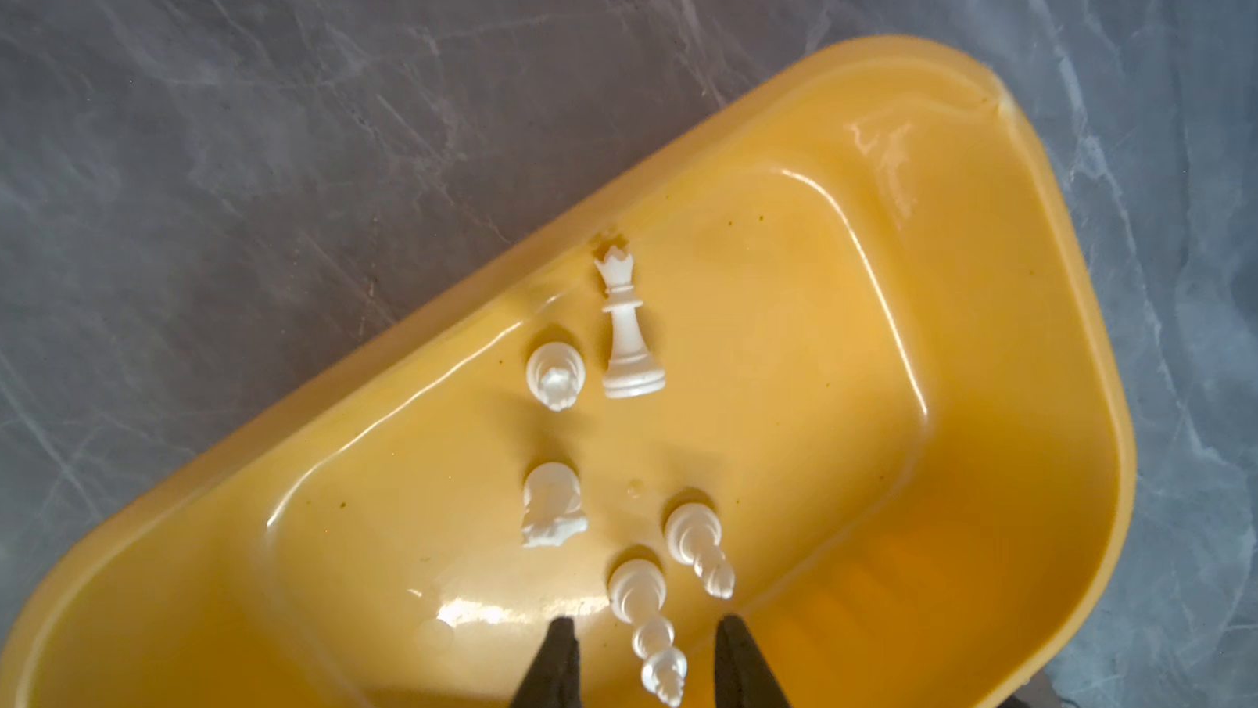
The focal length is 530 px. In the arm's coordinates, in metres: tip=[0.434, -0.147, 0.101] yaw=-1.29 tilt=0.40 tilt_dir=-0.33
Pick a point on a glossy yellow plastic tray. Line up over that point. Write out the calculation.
Glossy yellow plastic tray: pixel (269, 655)
Where the gripper would land: (586, 481)
Error right in the image: about -0.092 m
Error up in the image: about -0.039 m
Image right, in the arm's axes = (cos(yaw), sin(yaw)) = (cos(-1.29), sin(-1.29)) = (0.277, -0.961)
Image up, in the arm's axes = (-sin(yaw), cos(yaw)) = (0.961, 0.277)
Move = error right * image right + error up * image up = -0.092 * (0.277, -0.961) + (-0.039) * (0.961, 0.277) = (-0.063, 0.078) m
Target = tip + move = (0.434, -0.147) + (-0.063, 0.078) = (0.371, -0.069) m
Length of the move = sqrt((-0.063)^2 + 0.078^2) = 0.100 m
Lined up before moving (within 0.02 m)? 0.100 >= 0.02, so no
